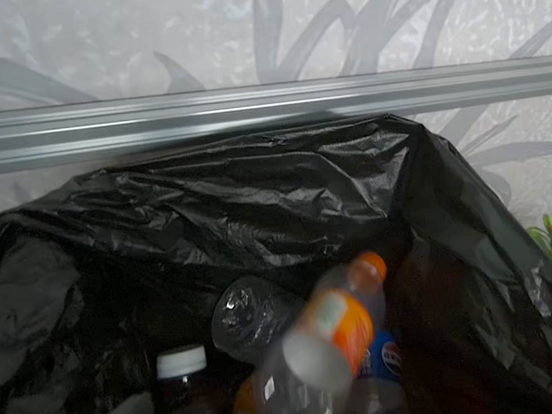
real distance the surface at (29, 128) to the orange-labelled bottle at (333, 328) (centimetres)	25.7
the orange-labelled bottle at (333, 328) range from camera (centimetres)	31.2
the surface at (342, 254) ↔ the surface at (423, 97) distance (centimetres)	16.5
